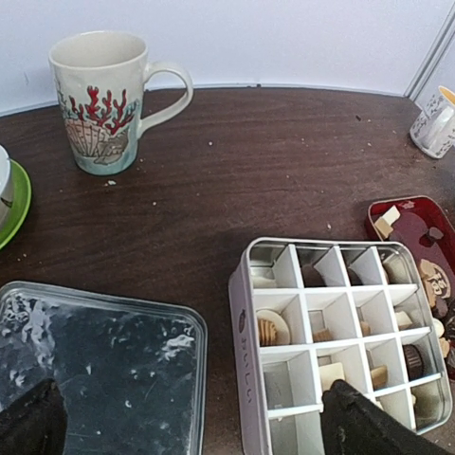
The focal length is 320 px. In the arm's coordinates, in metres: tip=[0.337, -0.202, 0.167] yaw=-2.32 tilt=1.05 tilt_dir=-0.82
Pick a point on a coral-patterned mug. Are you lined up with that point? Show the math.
Coral-patterned mug: pixel (102, 70)
Where the gripper would land if it went straight down: (168, 420)
Offset right in the picture ≈ -0.074 m
Offset up in the picture ≈ 0.231 m
Picture right, in the arm's axes = (cos(yaw), sin(yaw)) = (cos(-2.32), sin(-2.32)) = (-0.681, -0.732)
Picture up, in the arm's axes = (-sin(yaw), cos(yaw)) = (0.732, -0.681)
Move = offset right × picture right + offset up × picture up = -0.074 × (-0.681, -0.732) + 0.231 × (0.732, -0.681) = (0.219, -0.103) m
New position = tip + move = (0.337, -0.202) + (0.219, -0.103) = (0.556, -0.305) m
Length of the move = √(0.219² + (-0.103)²) = 0.242 m
Lined up (within 0.02 m)? 0.242 ≥ 0.02, so no
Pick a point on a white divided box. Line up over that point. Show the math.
White divided box: pixel (278, 376)
Where the gripper would land if it went straight down: (168, 420)
Offset right in the picture ≈ 0.091 m
Offset up in the picture ≈ 0.036 m
Picture right, in the arm's axes = (cos(yaw), sin(yaw)) = (cos(-2.32), sin(-2.32)) = (-0.681, -0.732)
Picture up, in the arm's axes = (-sin(yaw), cos(yaw)) = (0.732, -0.681)
Move = offset right × picture right + offset up × picture up = 0.091 × (-0.681, -0.732) + 0.036 × (0.732, -0.681) = (-0.036, -0.091) m
New position = tip + move = (0.337, -0.202) + (-0.036, -0.091) = (0.301, -0.293) m
Length of the move = √((-0.036)² + (-0.091)²) = 0.098 m
Lined up before the move (within 0.02 m)? 0.098 ≥ 0.02, so no
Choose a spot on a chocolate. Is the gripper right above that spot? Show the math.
Chocolate: pixel (414, 364)
Where the gripper would land if it went straight down: (168, 420)
Offset right in the picture ≈ 0.229 m
Offset up in the picture ≈ 0.029 m
Picture right, in the arm's axes = (cos(yaw), sin(yaw)) = (cos(-2.32), sin(-2.32)) = (-0.681, -0.732)
Picture up, in the arm's axes = (-sin(yaw), cos(yaw)) = (0.732, -0.681)
Move = offset right × picture right + offset up × picture up = 0.229 × (-0.681, -0.732) + 0.029 × (0.732, -0.681) = (-0.135, -0.187) m
New position = tip + move = (0.337, -0.202) + (-0.135, -0.187) = (0.202, -0.389) m
Length of the move = √((-0.135)² + (-0.187)²) = 0.231 m
Lined up (within 0.02 m)? 0.231 ≥ 0.02, so no
